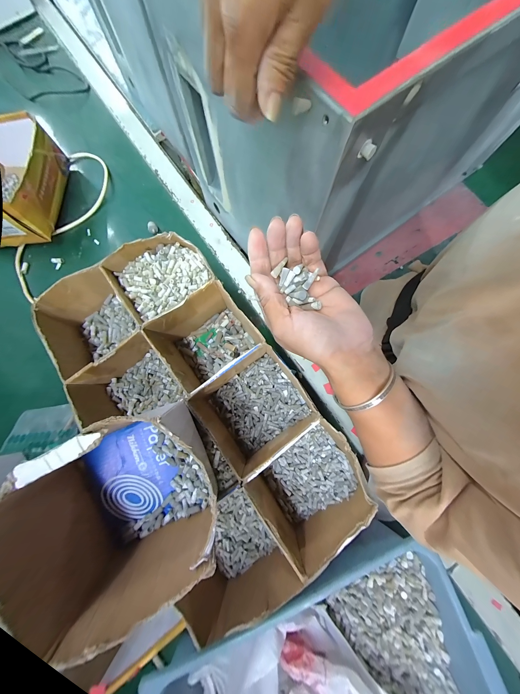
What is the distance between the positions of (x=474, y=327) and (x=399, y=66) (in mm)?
184

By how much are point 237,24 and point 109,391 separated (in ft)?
1.428

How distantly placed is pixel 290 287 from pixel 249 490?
0.256 meters

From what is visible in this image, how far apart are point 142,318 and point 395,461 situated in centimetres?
36.5

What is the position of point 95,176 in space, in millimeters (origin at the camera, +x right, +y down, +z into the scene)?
(-383, -397, 508)

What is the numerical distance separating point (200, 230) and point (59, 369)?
1.191 ft

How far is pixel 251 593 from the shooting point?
0.344 m

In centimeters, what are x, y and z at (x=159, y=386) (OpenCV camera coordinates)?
(-17.5, 6.9, 38.2)

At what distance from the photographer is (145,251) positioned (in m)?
0.368

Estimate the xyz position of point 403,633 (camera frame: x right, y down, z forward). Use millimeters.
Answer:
(187, 374, 285)

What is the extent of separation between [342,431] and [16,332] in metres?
0.638

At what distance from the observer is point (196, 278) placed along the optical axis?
355 millimetres

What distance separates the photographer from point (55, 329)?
1.108 feet

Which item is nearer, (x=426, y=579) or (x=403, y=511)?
(x=403, y=511)

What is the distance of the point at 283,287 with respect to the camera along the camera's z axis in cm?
19.4

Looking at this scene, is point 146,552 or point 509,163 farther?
point 509,163

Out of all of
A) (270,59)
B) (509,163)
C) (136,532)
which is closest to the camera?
(270,59)

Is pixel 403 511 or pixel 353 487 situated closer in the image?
pixel 403 511

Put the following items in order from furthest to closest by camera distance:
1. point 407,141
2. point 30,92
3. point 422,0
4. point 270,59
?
1. point 30,92
2. point 422,0
3. point 407,141
4. point 270,59

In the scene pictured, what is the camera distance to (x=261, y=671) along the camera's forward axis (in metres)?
0.229

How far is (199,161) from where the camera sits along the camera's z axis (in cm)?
37.4

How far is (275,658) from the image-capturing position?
24.3 cm

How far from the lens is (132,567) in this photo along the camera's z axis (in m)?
0.209
